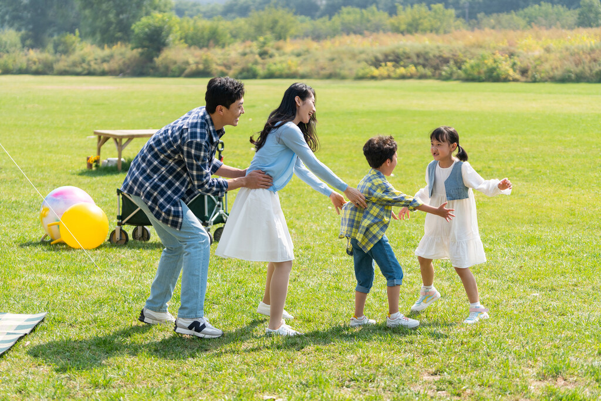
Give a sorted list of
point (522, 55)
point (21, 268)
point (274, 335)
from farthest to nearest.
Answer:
point (522, 55) → point (21, 268) → point (274, 335)

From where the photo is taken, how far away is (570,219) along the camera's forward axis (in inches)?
673

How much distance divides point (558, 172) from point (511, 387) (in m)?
17.6

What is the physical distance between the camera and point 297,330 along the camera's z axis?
9.31 metres

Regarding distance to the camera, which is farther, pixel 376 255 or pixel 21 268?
pixel 21 268

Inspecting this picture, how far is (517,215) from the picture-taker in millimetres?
17828

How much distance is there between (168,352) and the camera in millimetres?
8461

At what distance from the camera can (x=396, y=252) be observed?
14.0 metres

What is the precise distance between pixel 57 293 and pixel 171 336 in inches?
89.1

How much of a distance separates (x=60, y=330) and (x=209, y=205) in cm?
552

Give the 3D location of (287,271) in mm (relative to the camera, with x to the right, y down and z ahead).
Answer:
(-94, 507, 9062)

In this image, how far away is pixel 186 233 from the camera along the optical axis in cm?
881

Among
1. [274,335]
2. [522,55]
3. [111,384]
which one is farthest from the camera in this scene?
[522,55]

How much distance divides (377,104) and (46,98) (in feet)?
59.8

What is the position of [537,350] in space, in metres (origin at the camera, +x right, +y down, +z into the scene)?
(1.55, 0.98, 8.30)

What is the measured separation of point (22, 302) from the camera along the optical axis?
1053 cm

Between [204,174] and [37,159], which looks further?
[37,159]

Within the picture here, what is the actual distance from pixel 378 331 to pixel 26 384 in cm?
275

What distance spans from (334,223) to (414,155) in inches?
527

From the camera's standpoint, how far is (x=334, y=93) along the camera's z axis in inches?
2653

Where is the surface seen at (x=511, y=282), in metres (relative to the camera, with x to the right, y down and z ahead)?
(1.95, 0.76, 11.73)

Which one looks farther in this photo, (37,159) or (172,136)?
(37,159)

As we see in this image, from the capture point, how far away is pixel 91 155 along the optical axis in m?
30.3
